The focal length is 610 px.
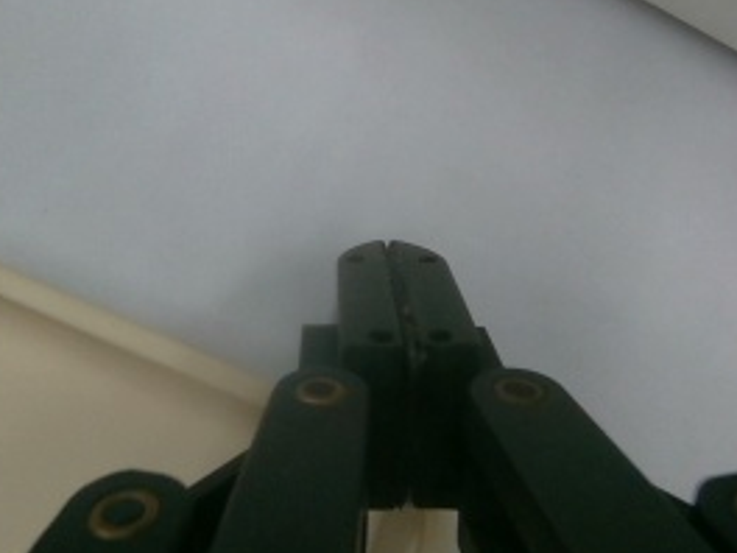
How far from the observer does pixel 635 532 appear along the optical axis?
0.052m

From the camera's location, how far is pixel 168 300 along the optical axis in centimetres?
9.8

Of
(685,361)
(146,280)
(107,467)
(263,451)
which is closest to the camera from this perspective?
(263,451)

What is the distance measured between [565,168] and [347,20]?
58 mm

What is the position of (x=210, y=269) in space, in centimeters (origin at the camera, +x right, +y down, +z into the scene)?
(-2.9, -0.1, 11.1)

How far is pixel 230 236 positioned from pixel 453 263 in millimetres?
42

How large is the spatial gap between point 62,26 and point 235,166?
4.4cm

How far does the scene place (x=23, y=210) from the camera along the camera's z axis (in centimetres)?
10.4

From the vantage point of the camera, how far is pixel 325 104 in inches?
4.88

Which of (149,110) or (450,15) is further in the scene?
(450,15)

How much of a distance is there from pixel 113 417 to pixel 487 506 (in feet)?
0.173

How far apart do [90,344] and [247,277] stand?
0.107 feet

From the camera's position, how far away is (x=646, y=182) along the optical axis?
0.139 m

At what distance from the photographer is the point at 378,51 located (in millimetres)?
131

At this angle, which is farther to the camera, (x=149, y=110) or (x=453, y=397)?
(x=149, y=110)

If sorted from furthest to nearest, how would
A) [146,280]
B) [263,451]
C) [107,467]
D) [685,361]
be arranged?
1. [685,361]
2. [146,280]
3. [107,467]
4. [263,451]

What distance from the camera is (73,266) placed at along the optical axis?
0.096 m

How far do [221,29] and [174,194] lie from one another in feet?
0.124

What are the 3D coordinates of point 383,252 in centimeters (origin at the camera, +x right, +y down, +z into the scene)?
(0.2, -0.4, 9.8)

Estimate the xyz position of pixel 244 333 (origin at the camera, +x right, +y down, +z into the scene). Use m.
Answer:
(-0.020, 0.009, 0.096)

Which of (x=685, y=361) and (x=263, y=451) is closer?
(x=263, y=451)

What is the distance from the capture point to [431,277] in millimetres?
91

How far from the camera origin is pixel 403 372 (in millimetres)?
77
